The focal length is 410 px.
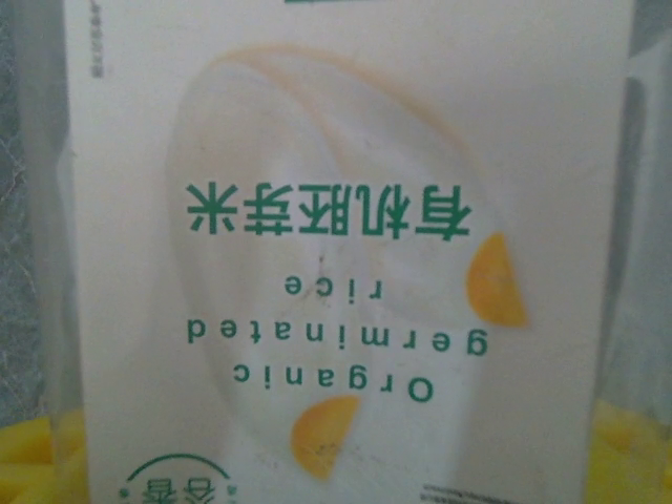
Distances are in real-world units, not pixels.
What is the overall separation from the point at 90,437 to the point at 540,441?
0.07 metres

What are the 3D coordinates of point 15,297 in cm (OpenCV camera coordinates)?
(-9.9, 1.5, 12.4)

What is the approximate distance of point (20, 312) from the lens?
12.4 centimetres

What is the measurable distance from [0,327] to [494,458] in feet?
0.48

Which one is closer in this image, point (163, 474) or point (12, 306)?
point (163, 474)

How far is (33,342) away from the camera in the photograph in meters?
0.12

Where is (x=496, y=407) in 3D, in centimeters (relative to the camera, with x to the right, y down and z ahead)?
(3.4, 3.4, 8.8)

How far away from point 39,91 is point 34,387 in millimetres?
89

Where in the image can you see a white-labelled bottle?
(345, 261)

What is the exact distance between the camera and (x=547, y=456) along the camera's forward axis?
65 millimetres

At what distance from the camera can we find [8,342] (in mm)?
126

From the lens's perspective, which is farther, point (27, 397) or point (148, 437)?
point (27, 397)

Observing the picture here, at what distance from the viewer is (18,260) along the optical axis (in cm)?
12.3

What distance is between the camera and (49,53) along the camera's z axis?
0.382ft

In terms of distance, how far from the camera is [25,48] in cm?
11.8

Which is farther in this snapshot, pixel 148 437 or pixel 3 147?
pixel 3 147

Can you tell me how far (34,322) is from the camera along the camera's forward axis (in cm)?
12.4

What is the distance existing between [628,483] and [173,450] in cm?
7.4
